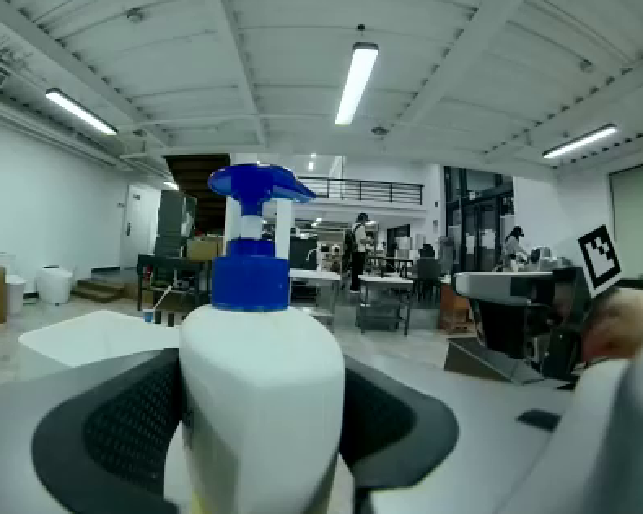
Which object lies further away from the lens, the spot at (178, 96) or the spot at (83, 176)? The spot at (83, 176)
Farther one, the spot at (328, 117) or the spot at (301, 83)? The spot at (328, 117)
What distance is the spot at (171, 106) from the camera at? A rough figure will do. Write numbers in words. Two hundred thirty-nine centimetres
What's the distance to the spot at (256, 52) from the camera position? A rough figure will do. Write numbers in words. One hundred seventy-three centimetres
